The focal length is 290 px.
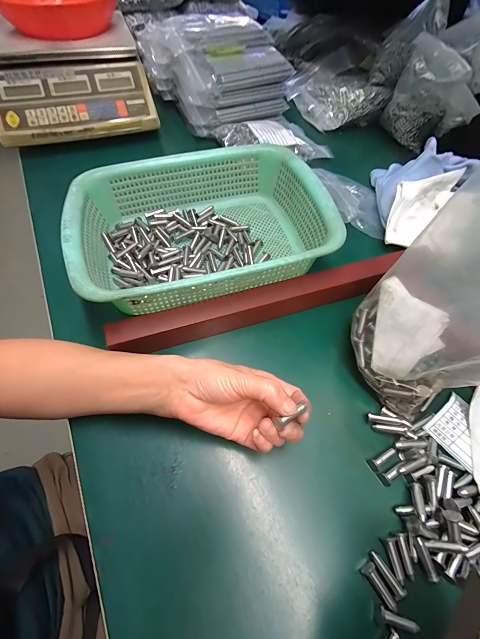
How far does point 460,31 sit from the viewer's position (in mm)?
526

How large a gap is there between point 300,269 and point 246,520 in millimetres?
257

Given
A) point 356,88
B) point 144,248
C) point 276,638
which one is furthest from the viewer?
point 356,88

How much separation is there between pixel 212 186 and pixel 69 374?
31.7 cm

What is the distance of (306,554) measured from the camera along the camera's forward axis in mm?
231

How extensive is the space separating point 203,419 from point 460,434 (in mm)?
241

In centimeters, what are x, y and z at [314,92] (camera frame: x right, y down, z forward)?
(15.2, -46.7, 58.7)

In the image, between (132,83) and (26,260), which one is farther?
(26,260)

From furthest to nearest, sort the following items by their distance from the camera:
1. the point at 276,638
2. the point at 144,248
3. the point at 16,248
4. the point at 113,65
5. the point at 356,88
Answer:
the point at 16,248 → the point at 356,88 → the point at 113,65 → the point at 144,248 → the point at 276,638

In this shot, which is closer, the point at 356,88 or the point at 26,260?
the point at 356,88

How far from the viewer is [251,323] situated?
34.3 cm

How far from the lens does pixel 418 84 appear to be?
500 millimetres

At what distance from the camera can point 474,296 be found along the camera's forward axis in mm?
192

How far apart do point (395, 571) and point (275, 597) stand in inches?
3.76

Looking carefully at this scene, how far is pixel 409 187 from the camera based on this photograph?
0.382 m

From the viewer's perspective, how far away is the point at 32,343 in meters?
0.271

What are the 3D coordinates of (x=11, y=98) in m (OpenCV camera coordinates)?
(-0.361, -0.350, 0.452)

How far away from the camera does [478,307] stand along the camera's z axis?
7.39 inches

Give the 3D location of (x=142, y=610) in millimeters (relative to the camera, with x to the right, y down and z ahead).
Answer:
(-70, 211, 208)

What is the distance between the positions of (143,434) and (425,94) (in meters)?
0.697

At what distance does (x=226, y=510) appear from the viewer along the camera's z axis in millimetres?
244

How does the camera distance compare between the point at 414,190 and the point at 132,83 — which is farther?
the point at 132,83

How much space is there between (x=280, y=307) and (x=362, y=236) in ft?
0.683
